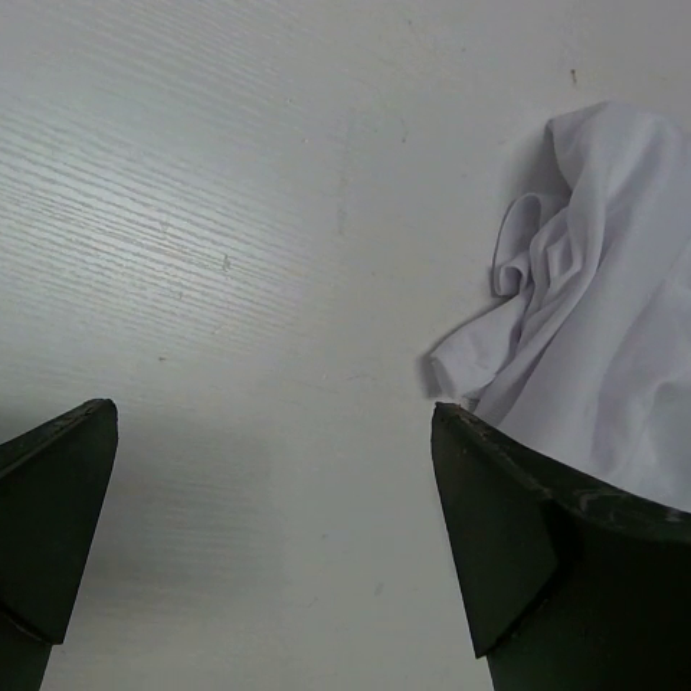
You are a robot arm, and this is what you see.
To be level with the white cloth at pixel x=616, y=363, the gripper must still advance 10.7 cm.
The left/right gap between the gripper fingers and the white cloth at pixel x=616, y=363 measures 18.1 cm to the right.
